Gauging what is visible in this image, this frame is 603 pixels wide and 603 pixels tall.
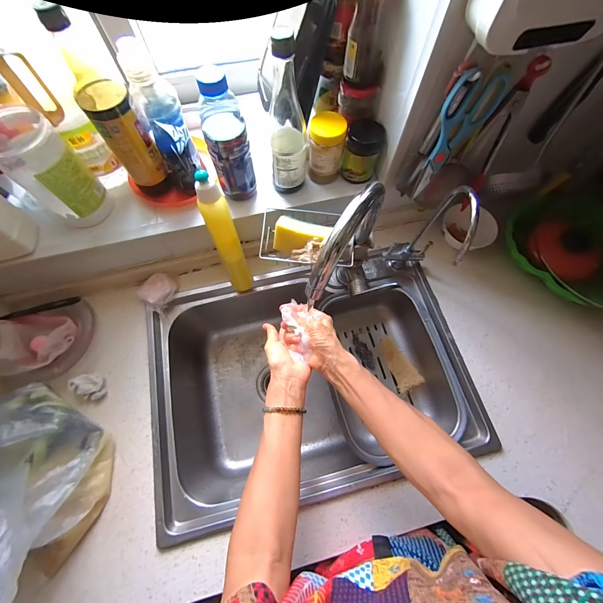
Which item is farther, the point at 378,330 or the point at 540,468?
the point at 378,330

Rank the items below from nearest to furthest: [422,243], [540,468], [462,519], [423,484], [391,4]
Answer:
1. [462,519]
2. [423,484]
3. [391,4]
4. [540,468]
5. [422,243]

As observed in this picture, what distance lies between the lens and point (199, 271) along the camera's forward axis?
645 millimetres

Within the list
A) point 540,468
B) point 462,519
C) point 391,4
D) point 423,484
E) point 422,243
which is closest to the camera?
point 462,519

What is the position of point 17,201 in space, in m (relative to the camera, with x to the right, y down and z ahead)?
(-0.549, -0.193, 0.534)

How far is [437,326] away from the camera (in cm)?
59.6

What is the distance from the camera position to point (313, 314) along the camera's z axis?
18.10 inches

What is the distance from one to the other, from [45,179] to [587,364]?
1.078 metres

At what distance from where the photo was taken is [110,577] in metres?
0.446

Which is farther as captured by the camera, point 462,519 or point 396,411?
point 396,411

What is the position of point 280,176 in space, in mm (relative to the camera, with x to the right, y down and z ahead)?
(-40, -234, 519)

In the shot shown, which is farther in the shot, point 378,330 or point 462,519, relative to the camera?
point 378,330

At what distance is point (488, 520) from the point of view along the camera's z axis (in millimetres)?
256

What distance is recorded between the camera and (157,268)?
0.603 metres

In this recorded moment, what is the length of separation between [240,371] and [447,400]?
20.40 inches

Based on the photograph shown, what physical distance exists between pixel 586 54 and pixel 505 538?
2.127 ft

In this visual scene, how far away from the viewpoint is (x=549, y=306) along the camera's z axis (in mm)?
624

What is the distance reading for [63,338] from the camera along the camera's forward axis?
0.547 m

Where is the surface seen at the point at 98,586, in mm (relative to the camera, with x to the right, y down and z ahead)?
(-326, 458, 444)

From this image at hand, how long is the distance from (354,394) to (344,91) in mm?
513

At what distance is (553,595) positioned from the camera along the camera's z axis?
0.608 ft

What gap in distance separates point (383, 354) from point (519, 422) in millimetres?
281

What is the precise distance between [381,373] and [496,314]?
27.9 cm
